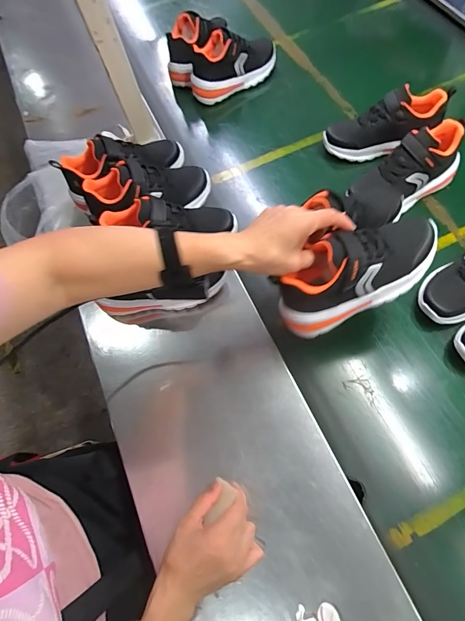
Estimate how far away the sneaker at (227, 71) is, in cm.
78.4
